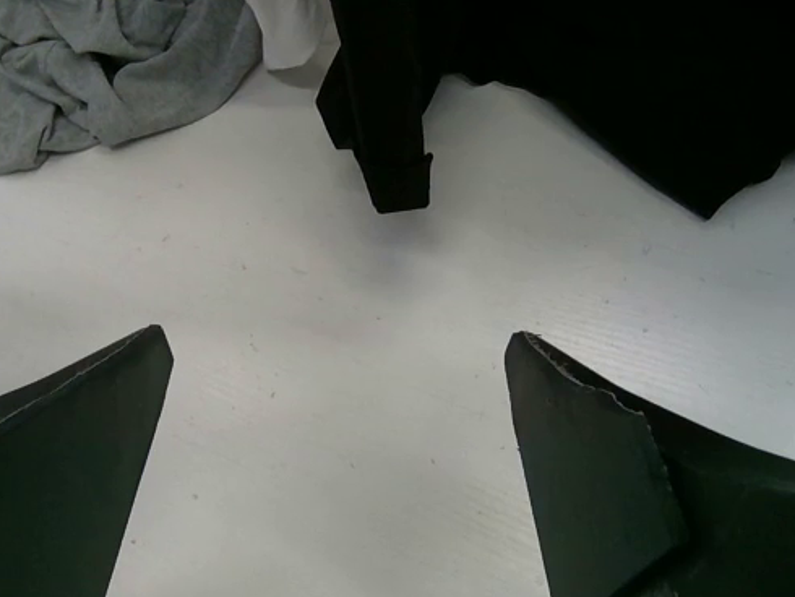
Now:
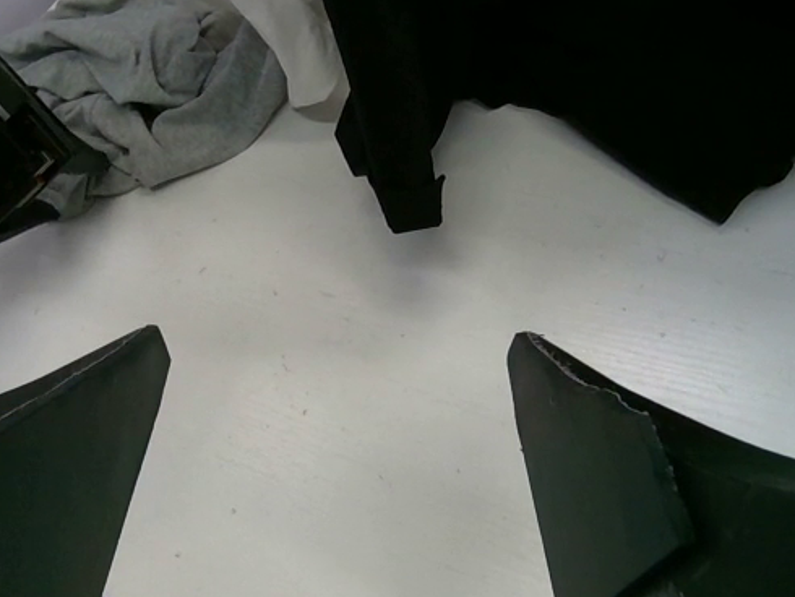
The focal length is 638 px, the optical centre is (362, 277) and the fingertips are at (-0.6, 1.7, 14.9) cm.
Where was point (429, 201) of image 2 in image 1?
[417, 181]
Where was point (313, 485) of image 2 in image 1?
[281, 472]
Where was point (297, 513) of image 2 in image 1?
[263, 501]
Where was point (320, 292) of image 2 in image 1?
[292, 269]
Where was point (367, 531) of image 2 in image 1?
[337, 521]
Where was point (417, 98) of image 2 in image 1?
[413, 70]
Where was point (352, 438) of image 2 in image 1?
[322, 424]
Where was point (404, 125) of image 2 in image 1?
[398, 99]
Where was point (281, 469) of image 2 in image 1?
[247, 454]
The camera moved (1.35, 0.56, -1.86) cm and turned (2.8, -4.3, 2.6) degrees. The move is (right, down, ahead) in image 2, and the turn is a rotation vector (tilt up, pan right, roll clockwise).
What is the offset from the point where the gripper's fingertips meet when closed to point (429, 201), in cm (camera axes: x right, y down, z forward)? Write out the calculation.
Match in image 1: (417, 181)
Lens distortion: small
With the camera's turn undone = (417, 181) rotated by (-2.8, 4.3, -2.6) degrees = (461, 208)
Disparity in x = 461 − 429 = 32 px
Pixels from centre = 461 − 362 = 99 px
Depth = (focal length × move right − pixels from centre × move ahead) ÷ disparity = (638 × 1.35 − 99 × (-1.86)) ÷ 32 = (861.3 − (-184.14)) ÷ 32 = 1045.44 ÷ 32 = 32.7 cm
Right of the camera = (x − centre x) × depth ÷ focal length = (429 − 362) × 32.7 ÷ 638 = 3.4 cm
Down from the camera = (y − centre y) × depth ÷ focal length = (201 − 277) × 32.7 ÷ 638 = -3.9 cm
From the fingertips = (right, down, depth) − fingertips = (3.4, -3.9, 32.7) − (-0.6, 1.7, 14.9) = (4.0, -5.6, 17.8) cm
Between the fingers? no
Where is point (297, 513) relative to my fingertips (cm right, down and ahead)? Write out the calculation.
Match in image 1: (263, 501)
Lens distortion: small
With the camera's turn undone = (263, 501) rotated by (-2.8, 4.3, -2.6) degrees = (321, 538)
Disparity in y = 538 − 513 = 25 px
Pixels from centre = 538 − 277 = 261 px
Depth = (focal length × move down − pixels from centre × move ahead) ÷ disparity = (638 × 0.56 − 261 × (-1.86)) ÷ 25 = (357.28 − (-485.46)) ÷ 25 = 842.74 ÷ 25 = 33.7 cm
Right of the camera = (x − centre x) × depth ÷ focal length = (297 − 362) × 33.7 ÷ 638 = -3.4 cm
Down from the camera = (y − centre y) × depth ÷ focal length = (513 − 277) × 33.7 ÷ 638 = 12.5 cm
From the fingertips = (right, down, depth) − fingertips = (-3.4, 12.5, 33.7) − (-0.6, 1.7, 14.9) = (-2.8, 10.8, 18.8) cm
Between the fingers? no
